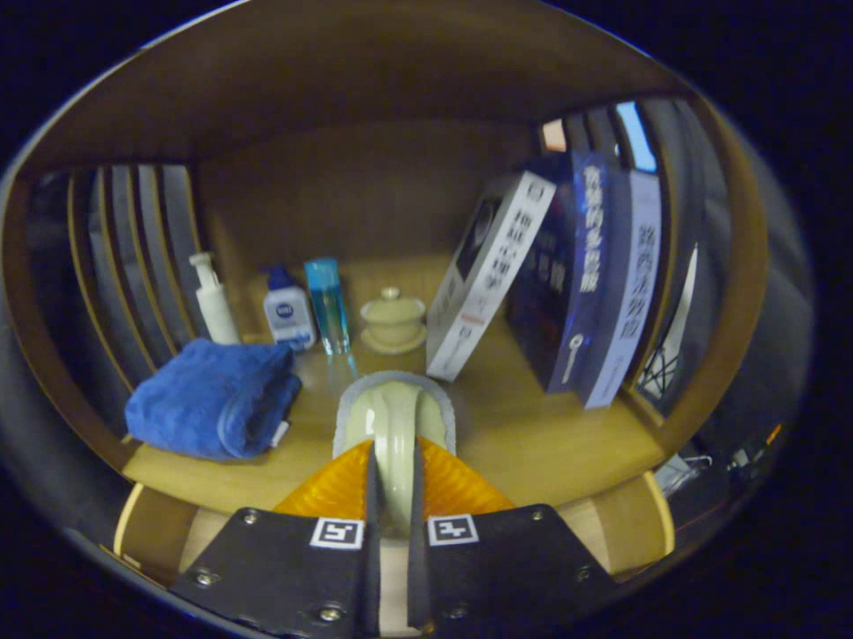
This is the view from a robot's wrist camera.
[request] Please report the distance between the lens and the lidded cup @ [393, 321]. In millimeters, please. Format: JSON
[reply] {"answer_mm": 341}
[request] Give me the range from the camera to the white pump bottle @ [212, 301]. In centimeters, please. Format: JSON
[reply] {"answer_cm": 33.7}
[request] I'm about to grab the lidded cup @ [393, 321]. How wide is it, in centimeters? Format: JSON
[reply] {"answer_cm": 7.6}
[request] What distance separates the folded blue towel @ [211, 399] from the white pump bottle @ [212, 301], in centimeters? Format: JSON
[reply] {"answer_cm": 19.2}
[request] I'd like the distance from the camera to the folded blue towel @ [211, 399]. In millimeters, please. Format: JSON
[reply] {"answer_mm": 211}
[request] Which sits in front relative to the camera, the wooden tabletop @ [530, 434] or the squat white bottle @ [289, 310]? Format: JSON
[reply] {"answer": "wooden tabletop"}
